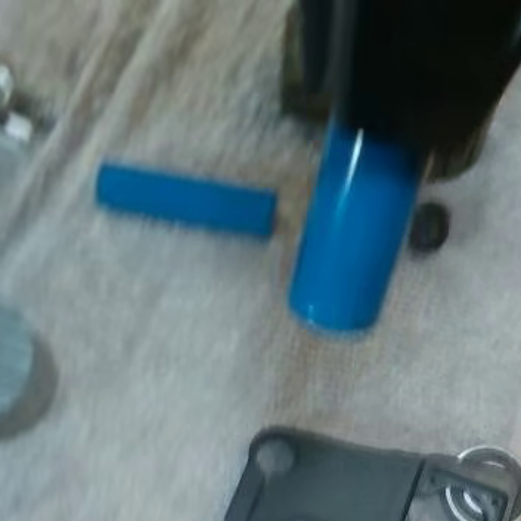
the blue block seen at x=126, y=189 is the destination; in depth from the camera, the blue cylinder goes farther
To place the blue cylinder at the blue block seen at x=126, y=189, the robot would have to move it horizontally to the left in the image.
